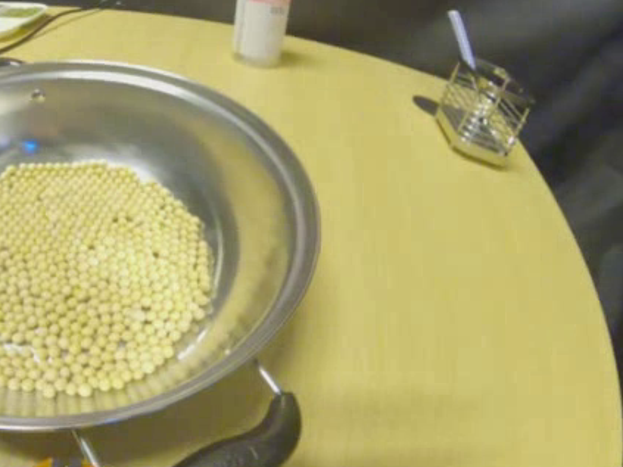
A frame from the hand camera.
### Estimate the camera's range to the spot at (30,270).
221 millimeters

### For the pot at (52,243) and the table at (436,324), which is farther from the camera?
the table

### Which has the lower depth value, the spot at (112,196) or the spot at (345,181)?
the spot at (112,196)

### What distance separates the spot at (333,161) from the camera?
406 millimeters

